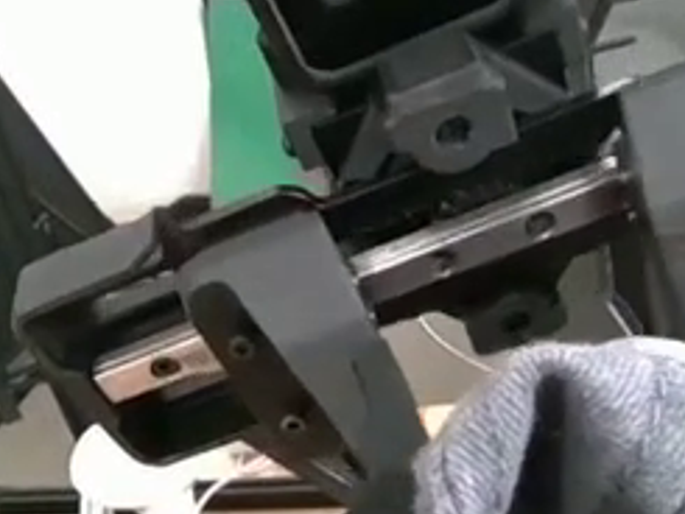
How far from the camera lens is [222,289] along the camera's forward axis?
0.16 metres

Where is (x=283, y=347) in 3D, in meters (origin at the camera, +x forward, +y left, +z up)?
(0.155, 0.010, -0.016)

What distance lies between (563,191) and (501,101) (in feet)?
0.07

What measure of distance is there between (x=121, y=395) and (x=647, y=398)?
123 mm

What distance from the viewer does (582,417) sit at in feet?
0.31

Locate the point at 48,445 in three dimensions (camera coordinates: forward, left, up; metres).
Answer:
(2.737, 0.905, -0.584)

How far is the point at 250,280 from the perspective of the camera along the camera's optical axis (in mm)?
160

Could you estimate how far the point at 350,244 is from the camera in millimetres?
183

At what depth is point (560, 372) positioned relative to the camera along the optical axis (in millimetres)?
96

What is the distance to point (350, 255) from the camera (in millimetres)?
183

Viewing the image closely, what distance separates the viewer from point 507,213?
176mm

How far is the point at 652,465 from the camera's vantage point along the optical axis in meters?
0.09

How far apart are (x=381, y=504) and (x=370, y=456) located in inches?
2.13

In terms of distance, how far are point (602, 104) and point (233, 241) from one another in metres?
0.07

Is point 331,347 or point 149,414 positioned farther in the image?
point 149,414

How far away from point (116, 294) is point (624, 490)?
4.70 inches

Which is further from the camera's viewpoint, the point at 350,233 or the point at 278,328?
the point at 350,233

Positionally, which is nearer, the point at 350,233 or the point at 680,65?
the point at 680,65

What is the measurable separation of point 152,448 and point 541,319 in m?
0.09

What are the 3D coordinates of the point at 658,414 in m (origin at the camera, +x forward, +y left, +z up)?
(0.096, -0.034, -0.017)

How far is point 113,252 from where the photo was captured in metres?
0.18
